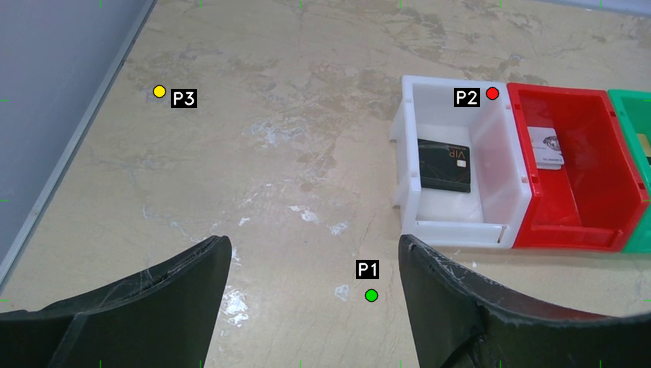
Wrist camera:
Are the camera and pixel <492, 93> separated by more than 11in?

Yes

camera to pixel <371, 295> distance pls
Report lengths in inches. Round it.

Around 14in

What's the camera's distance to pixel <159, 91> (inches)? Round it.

Around 17in

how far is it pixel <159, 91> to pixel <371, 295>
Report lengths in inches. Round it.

Around 15in

